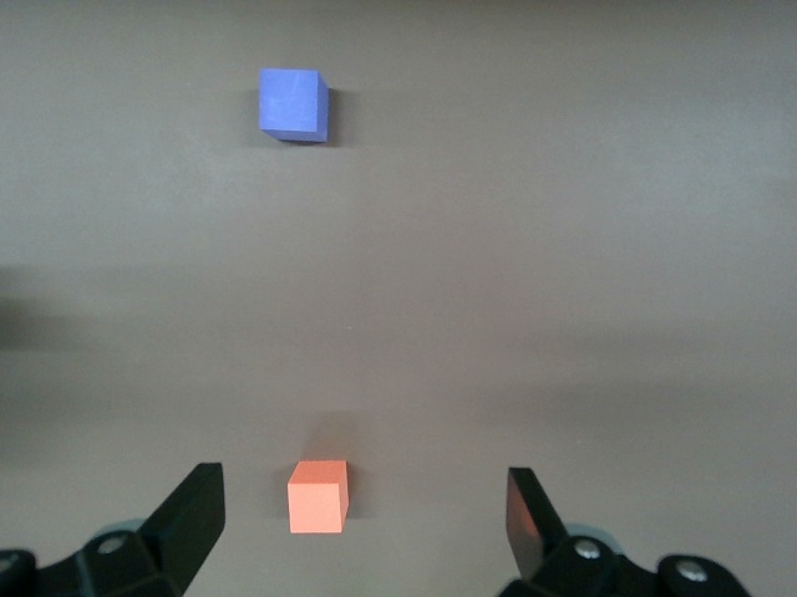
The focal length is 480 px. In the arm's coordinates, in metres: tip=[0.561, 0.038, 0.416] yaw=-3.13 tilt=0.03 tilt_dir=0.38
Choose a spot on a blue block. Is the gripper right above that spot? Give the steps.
Blue block: at (294, 96)
Spot straight below the gripper: (399, 305)
Gap right in the picture: about -0.102 m
Gap up in the picture: about 0.225 m
Picture right, in the arm's axes = (cos(yaw), sin(yaw)) = (cos(-3.13), sin(-3.13)) = (-1.000, -0.012)
Picture up, in the arm's axes = (-sin(yaw), cos(yaw)) = (0.012, -1.000)
Move = gap right * picture right + gap up * picture up = -0.102 * (-1.000, -0.012) + 0.225 * (0.012, -1.000) = (0.105, -0.224) m
New position = tip + move = (0.561, 0.038) + (0.105, -0.224) = (0.666, -0.186) m
Distance to move = sqrt(0.105^2 + (-0.224)^2) = 0.247 m
Lined up (within 0.02 m)? 0.247 >= 0.02, so no
